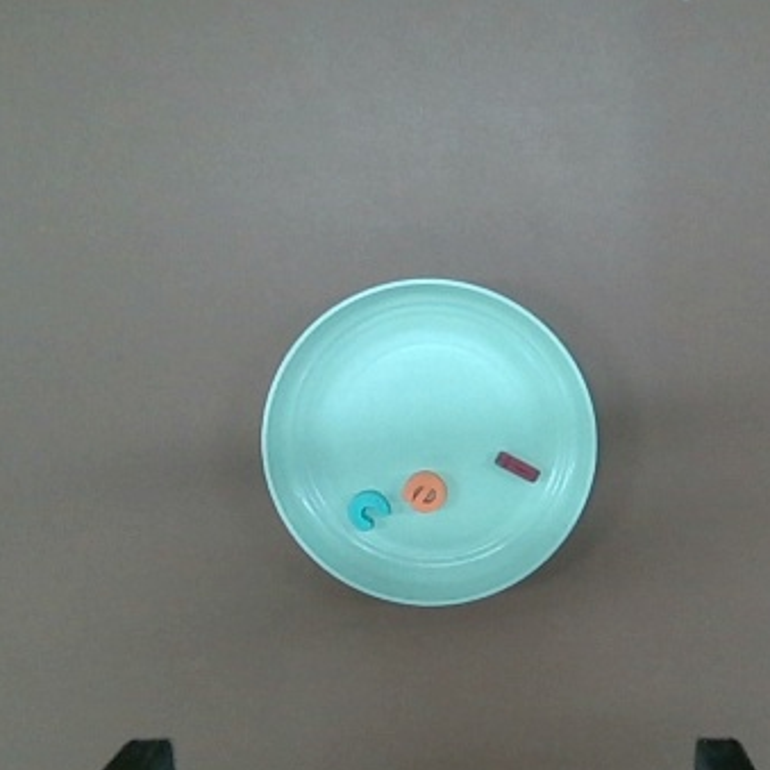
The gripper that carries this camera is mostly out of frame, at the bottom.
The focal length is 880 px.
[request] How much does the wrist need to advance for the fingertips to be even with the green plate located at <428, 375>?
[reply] Still 38.1 centimeters.
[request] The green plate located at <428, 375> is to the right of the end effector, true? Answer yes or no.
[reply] No.
